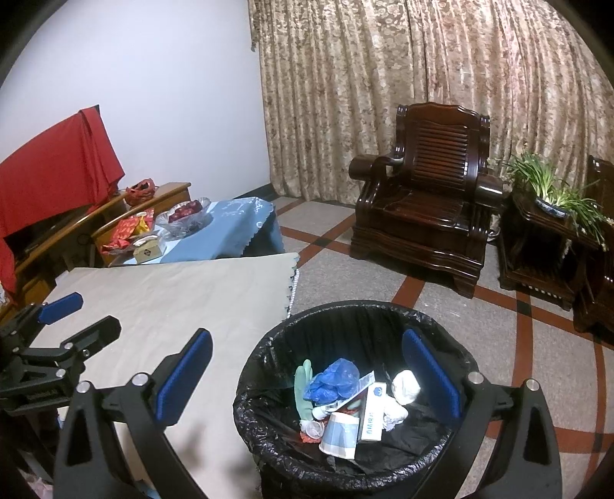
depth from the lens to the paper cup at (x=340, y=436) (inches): 11.7
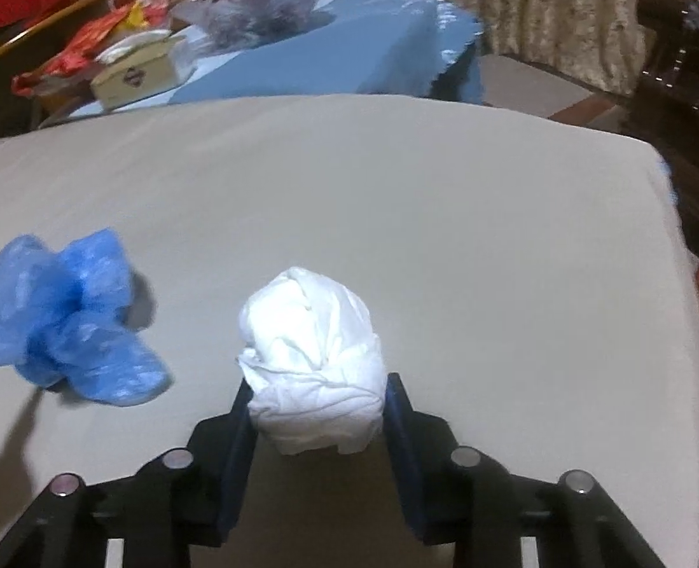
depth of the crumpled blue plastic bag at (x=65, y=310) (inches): 5.1
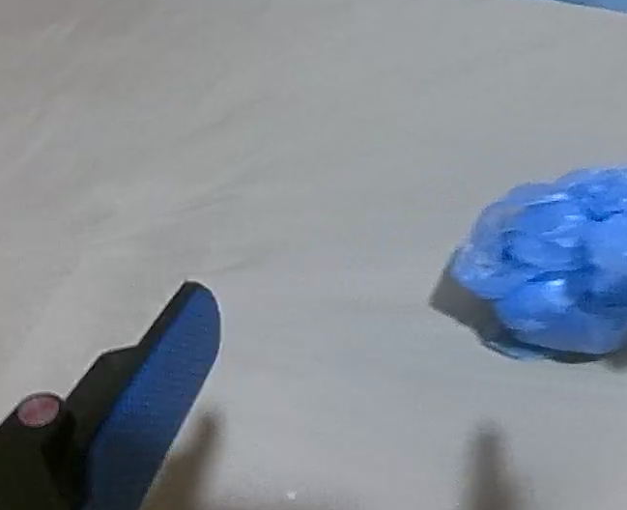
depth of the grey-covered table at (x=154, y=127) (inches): 13.1
